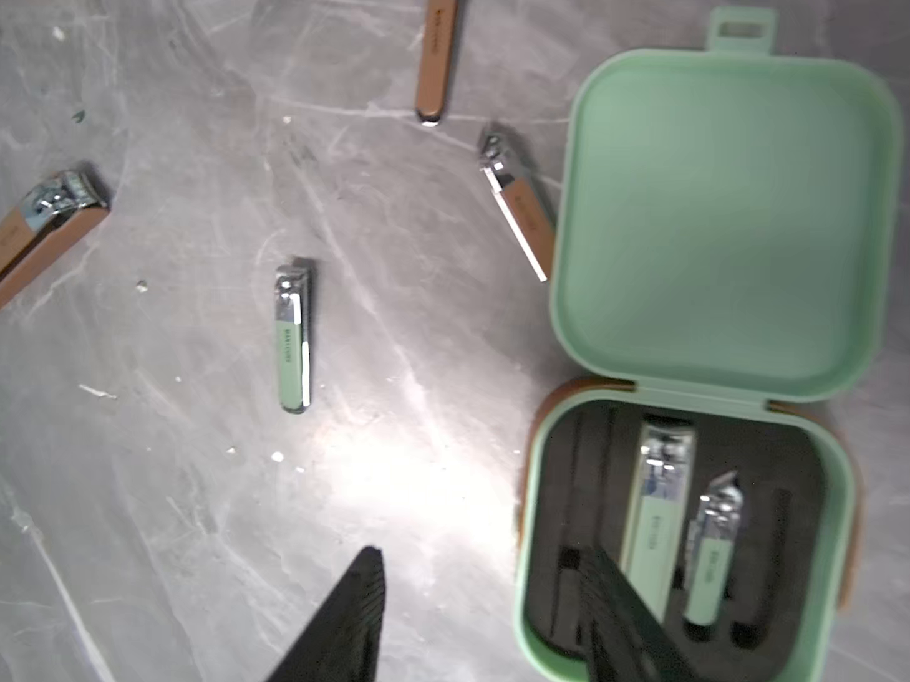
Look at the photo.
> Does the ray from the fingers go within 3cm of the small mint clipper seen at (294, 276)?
Nope
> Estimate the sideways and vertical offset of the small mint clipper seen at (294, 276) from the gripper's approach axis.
Left 6.8cm, then up 3.1cm
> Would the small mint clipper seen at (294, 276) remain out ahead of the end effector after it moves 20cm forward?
Nope
